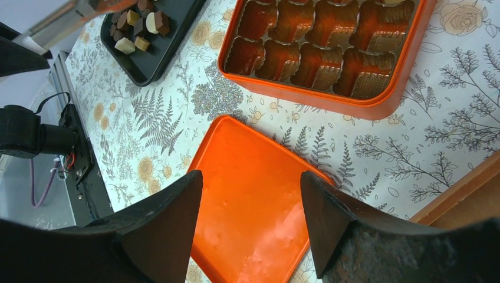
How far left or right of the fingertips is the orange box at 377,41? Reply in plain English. It comes to 12.4 centimetres right.
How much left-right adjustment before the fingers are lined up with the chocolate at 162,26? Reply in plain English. About 15.1 centimetres left.
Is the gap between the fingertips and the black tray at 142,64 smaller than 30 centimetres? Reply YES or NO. NO.
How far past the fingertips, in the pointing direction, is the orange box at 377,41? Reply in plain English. The orange box at 377,41: 15.7 centimetres.
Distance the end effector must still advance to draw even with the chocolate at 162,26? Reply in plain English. It's 34.4 centimetres.
